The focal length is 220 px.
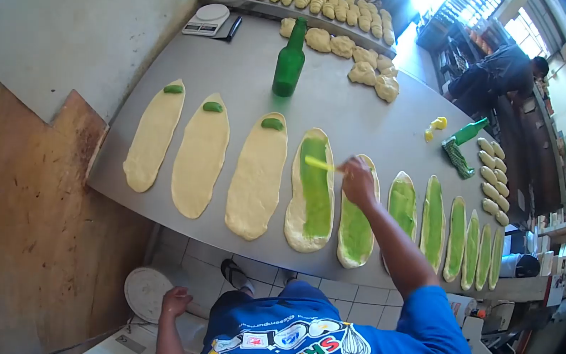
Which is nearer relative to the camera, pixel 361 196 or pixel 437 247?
pixel 361 196

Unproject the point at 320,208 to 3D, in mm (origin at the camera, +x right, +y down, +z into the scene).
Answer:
(100, 83, 577)

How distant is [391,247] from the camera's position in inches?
15.51

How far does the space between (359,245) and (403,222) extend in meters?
0.18

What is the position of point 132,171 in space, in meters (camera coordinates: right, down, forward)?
(-0.415, -0.014, 0.504)

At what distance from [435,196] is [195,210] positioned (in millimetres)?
825

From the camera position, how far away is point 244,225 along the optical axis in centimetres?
53.2

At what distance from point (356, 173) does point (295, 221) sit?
0.20 metres

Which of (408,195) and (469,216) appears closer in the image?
(408,195)

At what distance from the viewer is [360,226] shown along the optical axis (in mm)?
589

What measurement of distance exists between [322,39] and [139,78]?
733 mm

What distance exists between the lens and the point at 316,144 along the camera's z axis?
62.5 cm

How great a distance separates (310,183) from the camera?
596mm

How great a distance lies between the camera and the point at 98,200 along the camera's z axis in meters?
0.59

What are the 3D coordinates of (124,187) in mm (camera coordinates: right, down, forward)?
(-469, 34, 530)

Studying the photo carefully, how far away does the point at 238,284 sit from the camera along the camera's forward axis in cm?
125.3

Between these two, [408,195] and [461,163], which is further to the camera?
[461,163]

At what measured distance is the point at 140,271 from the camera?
0.88 metres

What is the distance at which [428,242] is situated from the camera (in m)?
0.63

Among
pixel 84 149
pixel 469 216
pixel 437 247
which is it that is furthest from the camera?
pixel 469 216

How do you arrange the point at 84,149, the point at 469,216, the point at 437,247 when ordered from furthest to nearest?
the point at 469,216
the point at 437,247
the point at 84,149

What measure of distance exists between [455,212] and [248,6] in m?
1.32

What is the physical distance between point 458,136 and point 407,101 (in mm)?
322
